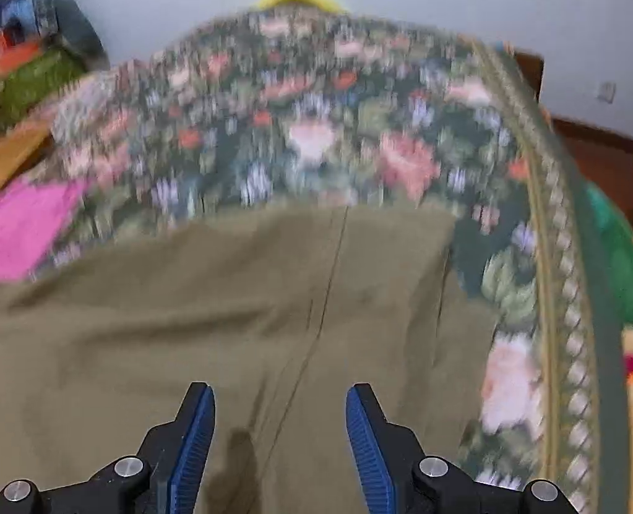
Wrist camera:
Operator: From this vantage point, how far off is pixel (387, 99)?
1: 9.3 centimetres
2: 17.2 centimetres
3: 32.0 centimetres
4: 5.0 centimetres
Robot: 3: 32.0 centimetres
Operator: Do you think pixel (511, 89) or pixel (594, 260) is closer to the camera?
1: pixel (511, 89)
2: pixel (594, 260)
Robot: 2: pixel (594, 260)
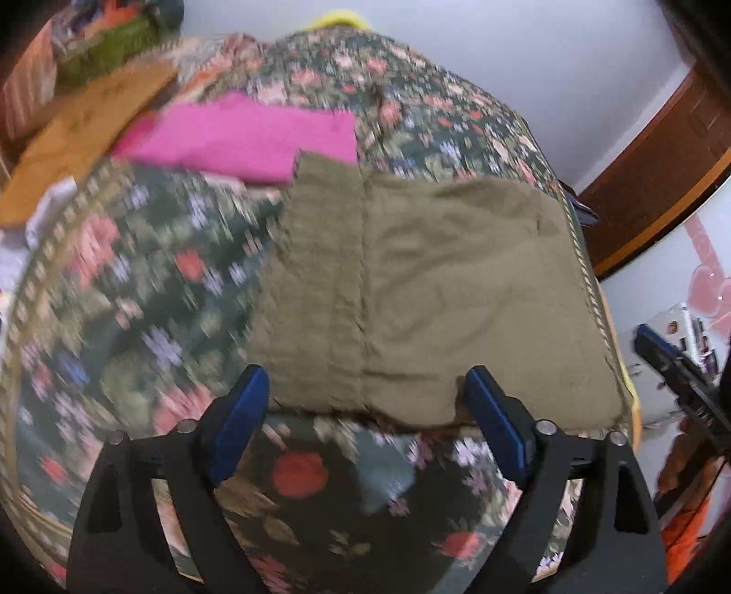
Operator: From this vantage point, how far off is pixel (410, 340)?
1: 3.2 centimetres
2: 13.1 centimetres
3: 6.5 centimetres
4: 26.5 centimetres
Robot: 2: 13.1 centimetres
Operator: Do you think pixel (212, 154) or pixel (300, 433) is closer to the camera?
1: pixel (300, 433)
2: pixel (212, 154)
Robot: 1: pixel (300, 433)
